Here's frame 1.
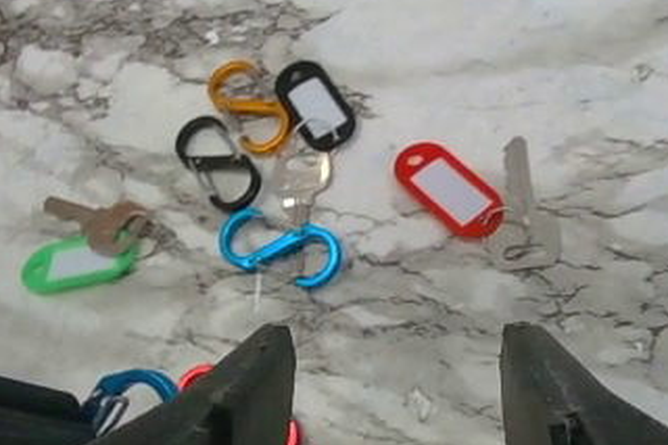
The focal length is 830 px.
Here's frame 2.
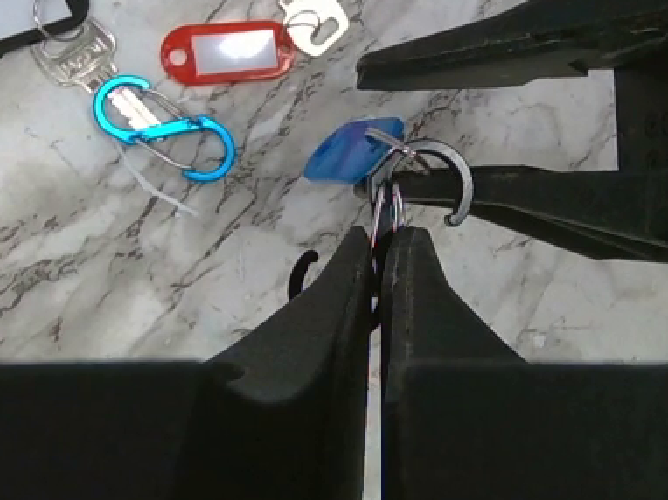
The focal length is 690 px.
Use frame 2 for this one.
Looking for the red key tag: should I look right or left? Left.
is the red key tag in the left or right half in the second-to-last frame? Right.
